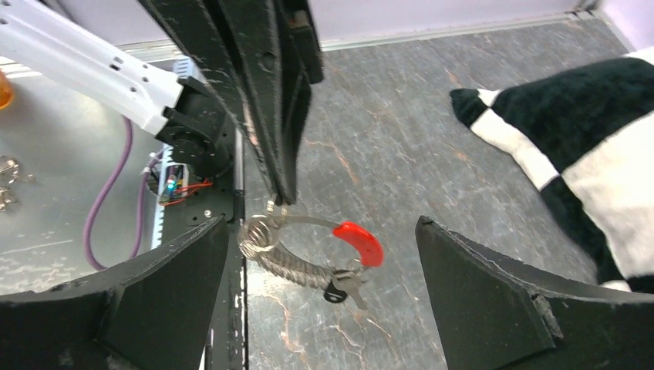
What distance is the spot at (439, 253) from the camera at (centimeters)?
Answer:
12.1
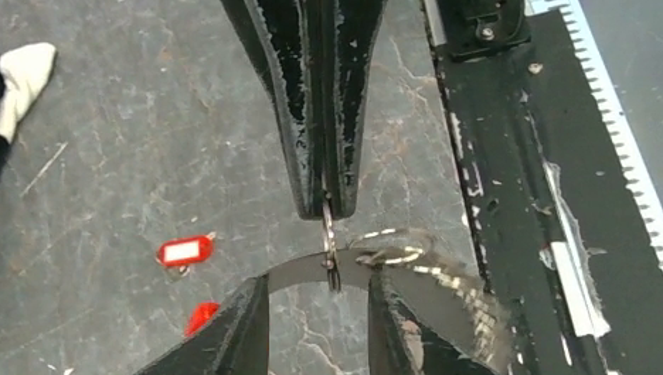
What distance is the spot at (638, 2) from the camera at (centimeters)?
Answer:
52.6
